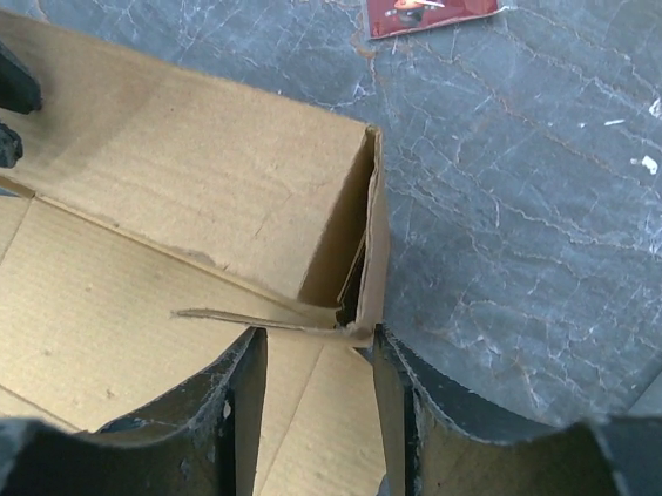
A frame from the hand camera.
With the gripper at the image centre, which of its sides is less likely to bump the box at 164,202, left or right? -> right
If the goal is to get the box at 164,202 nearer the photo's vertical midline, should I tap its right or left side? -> left
